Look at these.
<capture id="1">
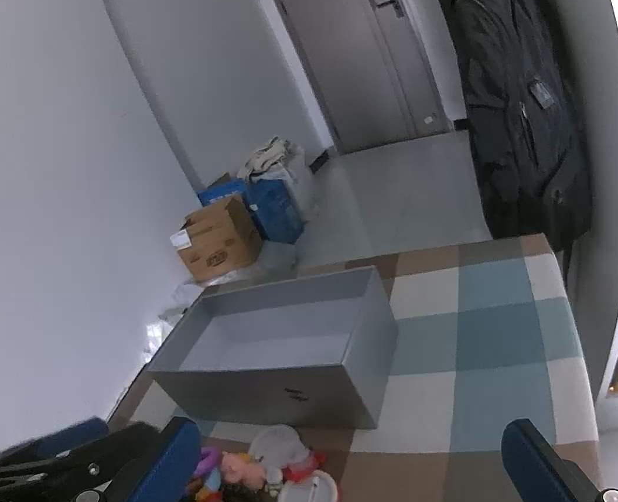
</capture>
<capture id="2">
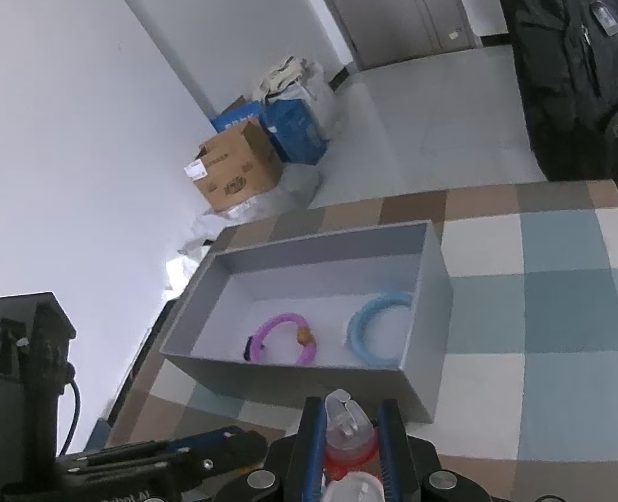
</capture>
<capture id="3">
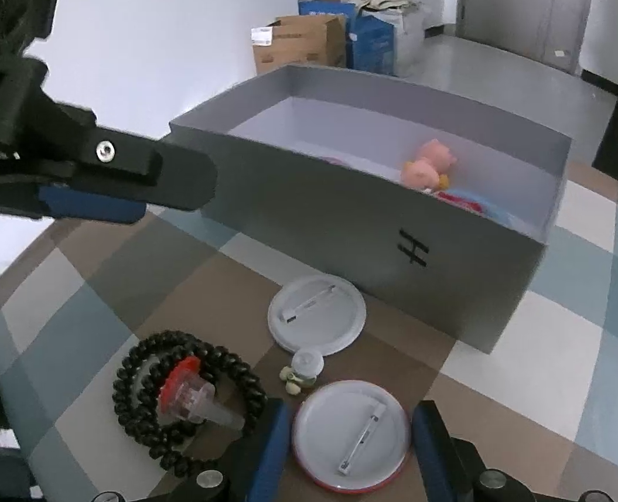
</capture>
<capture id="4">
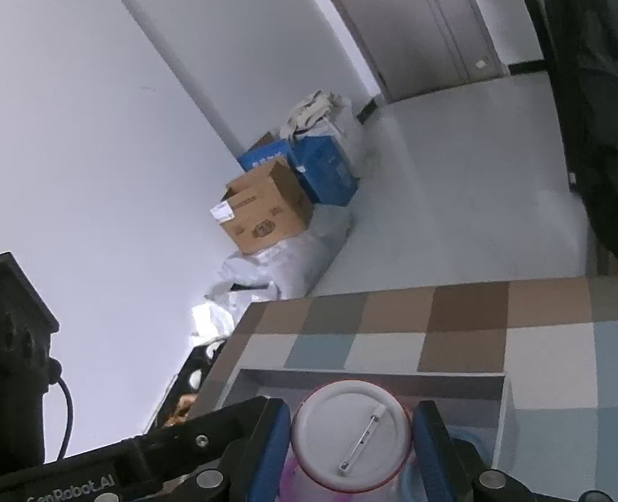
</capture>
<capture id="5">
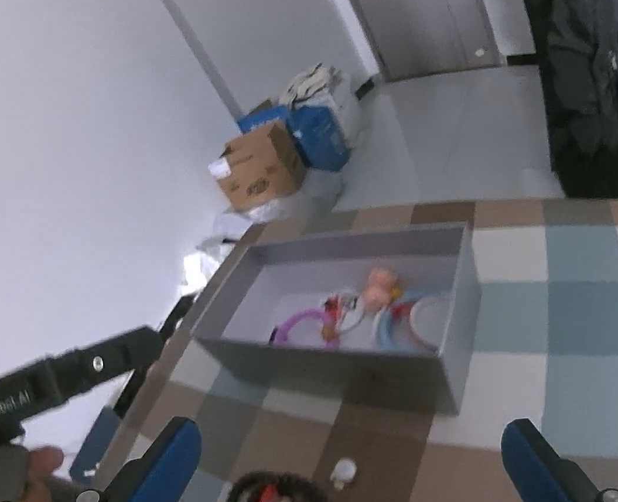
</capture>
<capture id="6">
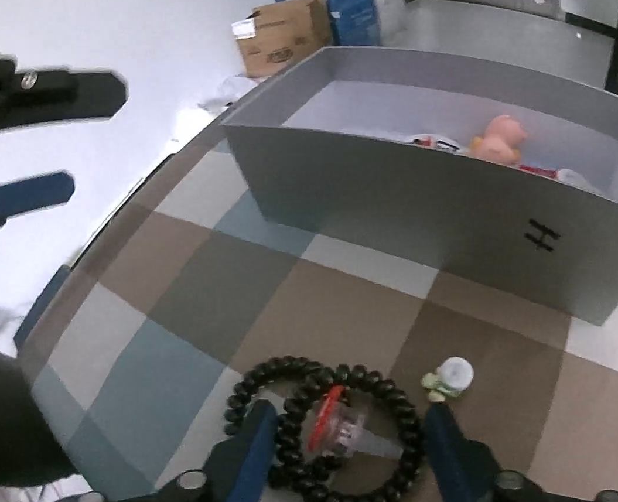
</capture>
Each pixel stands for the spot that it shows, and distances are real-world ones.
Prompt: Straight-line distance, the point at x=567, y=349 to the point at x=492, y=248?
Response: 0.05 m.

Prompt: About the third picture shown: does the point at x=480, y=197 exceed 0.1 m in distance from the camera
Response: Yes.

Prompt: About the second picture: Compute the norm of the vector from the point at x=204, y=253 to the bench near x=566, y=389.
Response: 1.15 m.

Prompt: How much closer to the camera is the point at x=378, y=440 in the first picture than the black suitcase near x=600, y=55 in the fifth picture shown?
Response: 0.05 m.

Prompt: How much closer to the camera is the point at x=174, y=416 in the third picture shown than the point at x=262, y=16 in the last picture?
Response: 0.82 m.

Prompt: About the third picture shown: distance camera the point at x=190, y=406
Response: 0.11 m.

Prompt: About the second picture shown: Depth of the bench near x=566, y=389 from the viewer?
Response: 0.14 m.

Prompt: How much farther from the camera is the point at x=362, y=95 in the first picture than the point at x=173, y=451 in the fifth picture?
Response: 2.31 m.

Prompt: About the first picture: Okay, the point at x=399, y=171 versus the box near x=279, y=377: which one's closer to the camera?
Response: The box near x=279, y=377.

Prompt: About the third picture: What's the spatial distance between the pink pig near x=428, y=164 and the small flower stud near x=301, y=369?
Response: 0.13 m.

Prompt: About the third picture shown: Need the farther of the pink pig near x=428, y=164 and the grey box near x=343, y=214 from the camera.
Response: The pink pig.

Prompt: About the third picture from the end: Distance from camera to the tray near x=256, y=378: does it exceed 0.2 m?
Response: Yes.

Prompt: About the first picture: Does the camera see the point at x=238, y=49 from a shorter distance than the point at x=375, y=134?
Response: Yes.

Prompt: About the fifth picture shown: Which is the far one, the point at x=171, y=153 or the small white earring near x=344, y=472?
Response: The point at x=171, y=153.

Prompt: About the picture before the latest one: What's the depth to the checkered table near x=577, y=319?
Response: 0.18 m.

